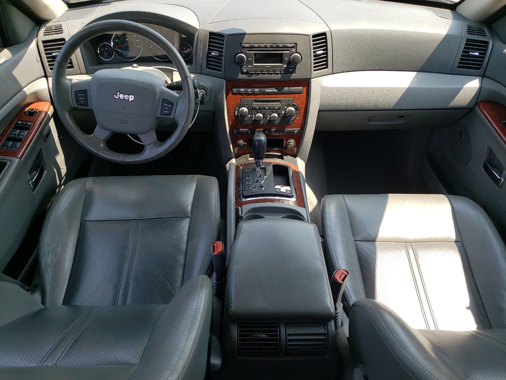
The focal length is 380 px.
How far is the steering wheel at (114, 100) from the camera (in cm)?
104.4
